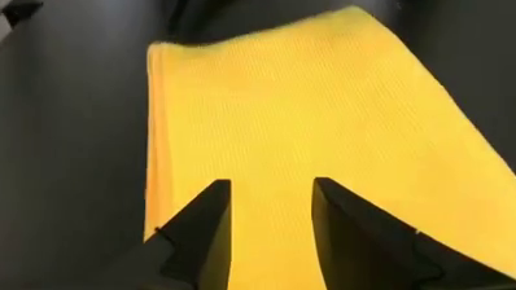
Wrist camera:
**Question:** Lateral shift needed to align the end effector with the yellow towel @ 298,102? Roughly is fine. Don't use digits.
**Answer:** twenty-six millimetres right

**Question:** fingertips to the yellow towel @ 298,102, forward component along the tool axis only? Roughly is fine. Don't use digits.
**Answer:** one hundred twenty-three millimetres

